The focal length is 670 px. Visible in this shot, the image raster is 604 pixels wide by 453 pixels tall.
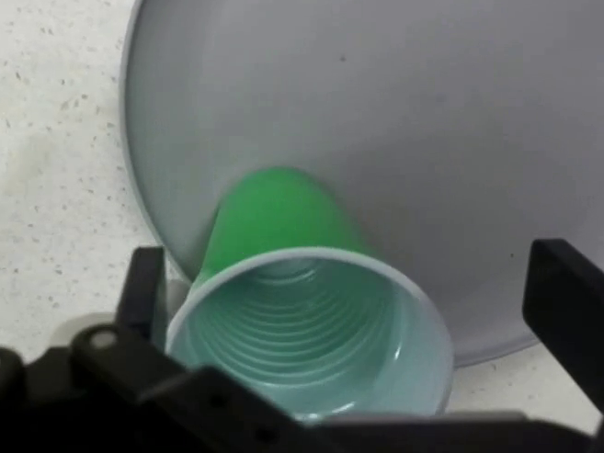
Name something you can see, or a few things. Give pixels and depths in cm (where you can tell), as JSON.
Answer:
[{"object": "grey plate", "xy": [453, 55], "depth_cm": 29.2}, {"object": "green cup", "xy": [273, 217]}]

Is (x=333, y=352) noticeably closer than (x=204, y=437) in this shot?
No

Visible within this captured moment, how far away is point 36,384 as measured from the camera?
0.358 feet

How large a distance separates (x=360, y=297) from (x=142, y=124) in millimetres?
117

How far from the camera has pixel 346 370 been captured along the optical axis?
0.259 m

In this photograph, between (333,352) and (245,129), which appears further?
(245,129)

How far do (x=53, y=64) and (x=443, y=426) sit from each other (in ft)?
0.773

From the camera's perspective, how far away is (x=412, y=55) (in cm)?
29.0

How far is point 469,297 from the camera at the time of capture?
1.120ft

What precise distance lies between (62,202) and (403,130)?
15.8cm

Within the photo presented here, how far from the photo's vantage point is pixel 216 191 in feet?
0.995

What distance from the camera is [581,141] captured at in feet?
1.030

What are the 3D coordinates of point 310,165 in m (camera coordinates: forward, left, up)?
(0.306, -0.003, 0.028)

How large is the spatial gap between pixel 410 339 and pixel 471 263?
110mm

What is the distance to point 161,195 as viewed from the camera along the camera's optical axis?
29.8 centimetres

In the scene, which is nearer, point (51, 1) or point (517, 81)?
point (51, 1)

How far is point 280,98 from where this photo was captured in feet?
0.953

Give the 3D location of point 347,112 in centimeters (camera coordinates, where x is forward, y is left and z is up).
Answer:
(29.7, -1.9, 5.0)
